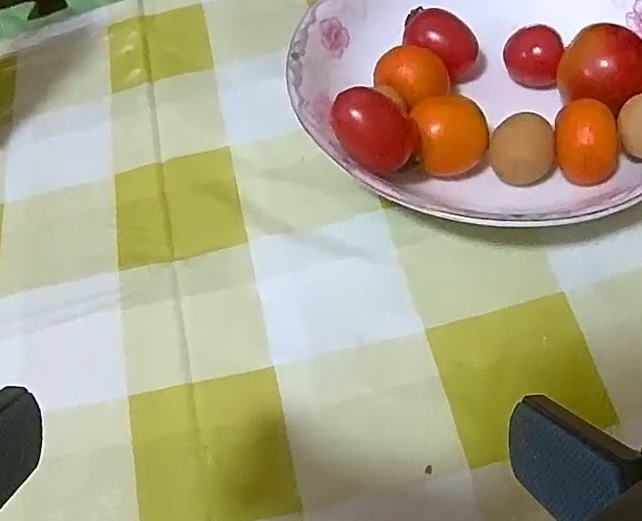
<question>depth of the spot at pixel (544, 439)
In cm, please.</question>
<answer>12.5 centimeters.</answer>
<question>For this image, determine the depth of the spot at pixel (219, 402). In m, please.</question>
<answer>0.259 meters.</answer>
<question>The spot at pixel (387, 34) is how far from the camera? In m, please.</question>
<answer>0.344 meters.</answer>
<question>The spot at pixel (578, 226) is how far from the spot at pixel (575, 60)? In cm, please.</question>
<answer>6.8 centimeters.</answer>
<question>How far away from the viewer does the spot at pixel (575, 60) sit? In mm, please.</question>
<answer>282 millimeters.</answer>
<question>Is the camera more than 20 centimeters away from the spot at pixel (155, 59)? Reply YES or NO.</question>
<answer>YES.</answer>
